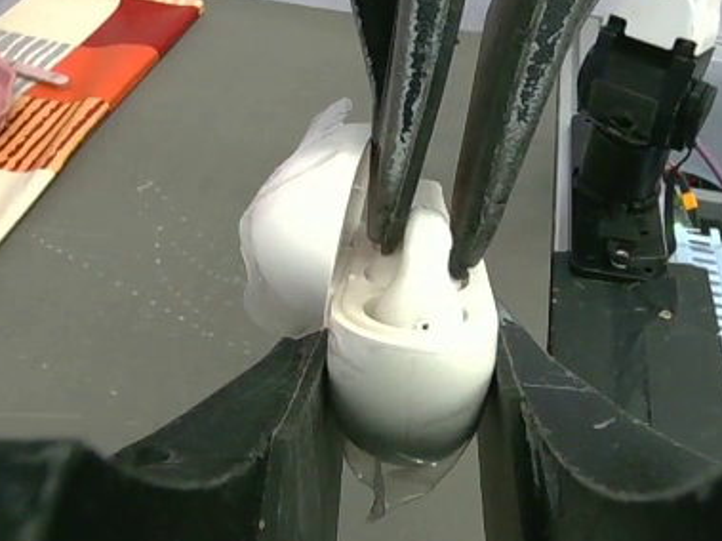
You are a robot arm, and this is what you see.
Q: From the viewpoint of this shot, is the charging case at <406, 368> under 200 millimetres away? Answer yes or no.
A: Yes.
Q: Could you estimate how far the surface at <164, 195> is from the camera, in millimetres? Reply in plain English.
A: Around 569 millimetres.
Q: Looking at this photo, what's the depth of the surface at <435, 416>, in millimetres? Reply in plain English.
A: Around 99 millimetres.
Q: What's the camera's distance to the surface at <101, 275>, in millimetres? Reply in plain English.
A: I'd estimate 511 millimetres.
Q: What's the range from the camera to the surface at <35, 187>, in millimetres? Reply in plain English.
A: Approximately 560 millimetres.
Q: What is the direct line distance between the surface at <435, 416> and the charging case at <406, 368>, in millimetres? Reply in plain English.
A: 8 millimetres
